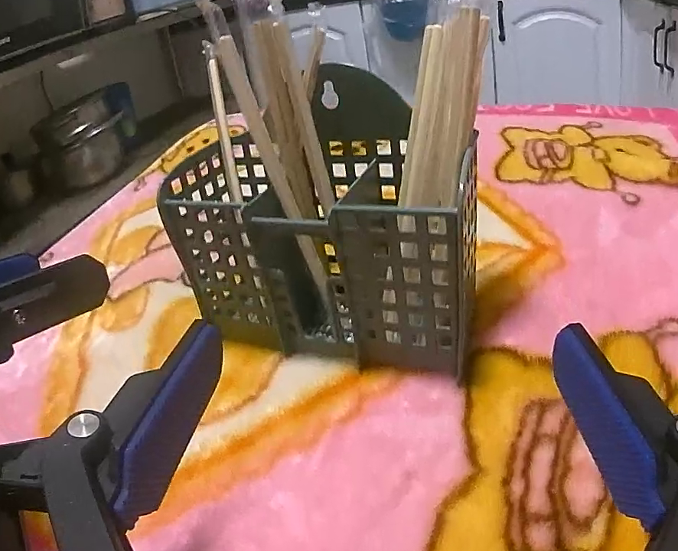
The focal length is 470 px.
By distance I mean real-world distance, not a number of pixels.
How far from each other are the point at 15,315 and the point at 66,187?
1120 millimetres

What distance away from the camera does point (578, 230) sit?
343 mm

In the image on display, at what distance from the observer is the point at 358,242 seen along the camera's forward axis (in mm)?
228

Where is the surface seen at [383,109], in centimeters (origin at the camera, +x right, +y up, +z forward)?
(2.5, 9.5, 25.8)

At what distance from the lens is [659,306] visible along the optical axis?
0.257 m

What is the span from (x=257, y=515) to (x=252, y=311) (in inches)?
4.98

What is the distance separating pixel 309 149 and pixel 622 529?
25.6 cm

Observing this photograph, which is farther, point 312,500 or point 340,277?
point 340,277

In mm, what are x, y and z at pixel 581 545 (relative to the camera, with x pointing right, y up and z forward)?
(100, -124, 162)

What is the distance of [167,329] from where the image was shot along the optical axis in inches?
13.48

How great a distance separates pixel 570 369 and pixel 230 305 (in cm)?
22.8

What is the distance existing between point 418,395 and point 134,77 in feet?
5.418

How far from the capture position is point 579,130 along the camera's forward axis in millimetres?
505

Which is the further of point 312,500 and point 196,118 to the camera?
point 196,118

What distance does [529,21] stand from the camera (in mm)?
1160

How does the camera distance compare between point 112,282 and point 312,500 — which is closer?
point 312,500

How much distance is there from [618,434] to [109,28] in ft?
4.180

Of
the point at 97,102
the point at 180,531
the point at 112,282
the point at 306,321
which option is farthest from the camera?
the point at 97,102

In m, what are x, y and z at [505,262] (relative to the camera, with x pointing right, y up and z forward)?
(0.122, 0.007, 0.332)

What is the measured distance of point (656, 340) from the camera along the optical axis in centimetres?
23.6

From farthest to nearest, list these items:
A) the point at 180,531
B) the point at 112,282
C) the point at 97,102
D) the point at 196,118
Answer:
the point at 196,118 → the point at 97,102 → the point at 112,282 → the point at 180,531

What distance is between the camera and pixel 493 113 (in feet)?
1.942

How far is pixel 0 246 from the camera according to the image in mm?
876
